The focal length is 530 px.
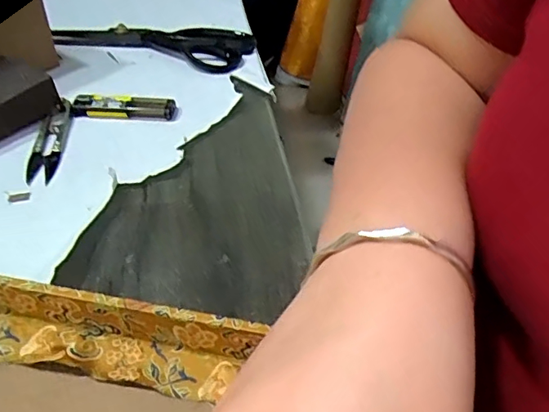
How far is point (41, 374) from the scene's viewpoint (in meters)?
0.257

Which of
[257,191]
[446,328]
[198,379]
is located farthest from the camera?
[257,191]

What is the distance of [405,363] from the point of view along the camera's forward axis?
161 mm

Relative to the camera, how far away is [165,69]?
486mm

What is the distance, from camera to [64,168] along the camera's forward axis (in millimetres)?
381

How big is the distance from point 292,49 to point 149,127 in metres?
1.222

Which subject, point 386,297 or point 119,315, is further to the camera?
point 119,315

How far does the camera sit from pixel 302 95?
1.597 metres

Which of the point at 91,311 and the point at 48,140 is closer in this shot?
the point at 91,311

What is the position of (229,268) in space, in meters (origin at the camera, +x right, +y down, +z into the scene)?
(-0.027, 0.037, 0.316)

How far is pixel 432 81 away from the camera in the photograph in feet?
0.975

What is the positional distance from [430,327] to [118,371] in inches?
6.23

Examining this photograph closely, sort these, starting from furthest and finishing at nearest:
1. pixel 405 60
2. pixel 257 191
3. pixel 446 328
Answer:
pixel 257 191
pixel 405 60
pixel 446 328

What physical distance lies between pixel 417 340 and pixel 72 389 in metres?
0.171

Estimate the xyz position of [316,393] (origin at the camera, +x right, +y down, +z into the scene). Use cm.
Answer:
(1.2, 5.5, 15.7)

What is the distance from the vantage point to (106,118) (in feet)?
1.390

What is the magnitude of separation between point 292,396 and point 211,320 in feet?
0.328

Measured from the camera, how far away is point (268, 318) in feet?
0.980

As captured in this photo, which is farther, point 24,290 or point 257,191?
point 257,191

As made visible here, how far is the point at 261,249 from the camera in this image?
1.092 feet

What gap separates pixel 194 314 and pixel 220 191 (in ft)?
0.461

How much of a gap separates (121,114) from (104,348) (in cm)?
21.7

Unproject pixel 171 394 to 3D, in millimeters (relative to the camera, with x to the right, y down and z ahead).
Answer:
(-48, 89, 250)
